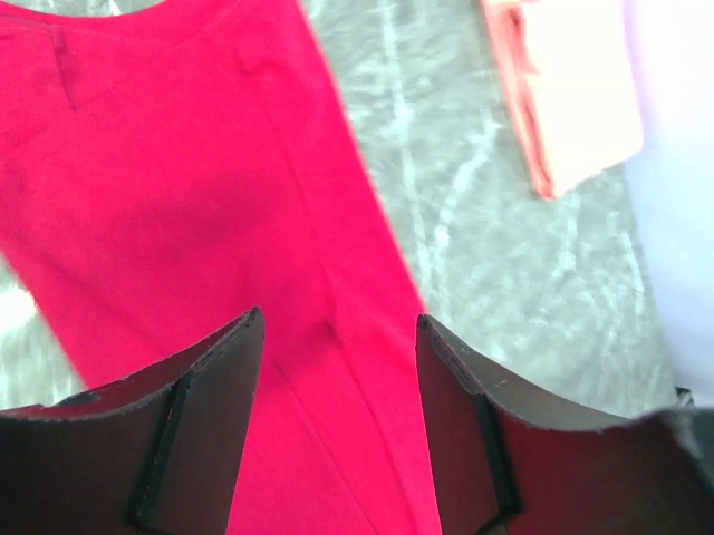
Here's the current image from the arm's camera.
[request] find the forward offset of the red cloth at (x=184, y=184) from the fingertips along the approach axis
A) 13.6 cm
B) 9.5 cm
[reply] A)
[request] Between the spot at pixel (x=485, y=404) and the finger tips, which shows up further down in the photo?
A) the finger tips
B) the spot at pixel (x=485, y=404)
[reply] B)
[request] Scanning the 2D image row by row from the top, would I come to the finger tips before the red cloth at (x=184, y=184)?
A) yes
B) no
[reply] B)
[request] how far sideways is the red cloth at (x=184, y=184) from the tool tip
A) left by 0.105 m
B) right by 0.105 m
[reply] A)
